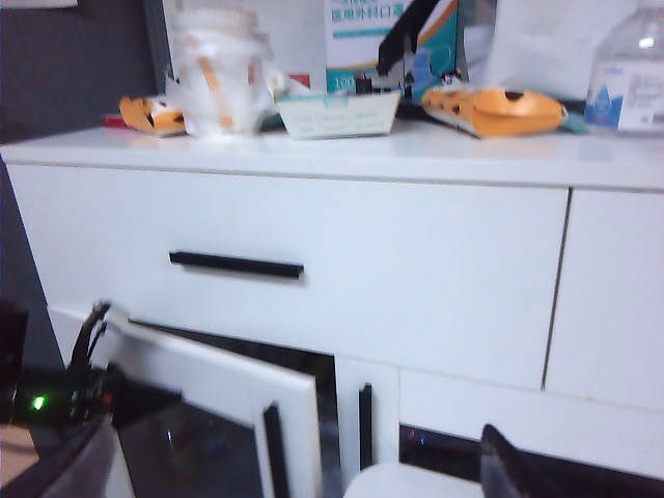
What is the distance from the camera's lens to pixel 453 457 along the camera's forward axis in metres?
0.485

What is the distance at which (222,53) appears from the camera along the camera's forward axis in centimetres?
47.5

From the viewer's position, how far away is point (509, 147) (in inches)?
16.00

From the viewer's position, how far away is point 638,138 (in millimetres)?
407

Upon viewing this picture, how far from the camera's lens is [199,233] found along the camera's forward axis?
0.489 metres

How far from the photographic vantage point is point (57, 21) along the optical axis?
106.4 cm

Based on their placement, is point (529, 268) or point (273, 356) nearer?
point (529, 268)

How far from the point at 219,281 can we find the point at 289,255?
9.5 cm

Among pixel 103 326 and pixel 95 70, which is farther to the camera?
pixel 95 70

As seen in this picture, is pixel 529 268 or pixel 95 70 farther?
pixel 95 70

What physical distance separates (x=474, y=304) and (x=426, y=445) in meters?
0.178

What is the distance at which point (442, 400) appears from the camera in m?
0.461

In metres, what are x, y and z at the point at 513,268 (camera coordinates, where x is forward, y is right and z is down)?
(0.387, 0.143, 0.017)

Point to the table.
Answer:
(400, 483)

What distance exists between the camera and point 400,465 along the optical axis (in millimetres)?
497

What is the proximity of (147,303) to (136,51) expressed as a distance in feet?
2.848

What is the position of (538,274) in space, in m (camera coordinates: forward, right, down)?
(0.382, 0.162, 0.022)

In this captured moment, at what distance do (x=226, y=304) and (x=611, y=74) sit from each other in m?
0.427
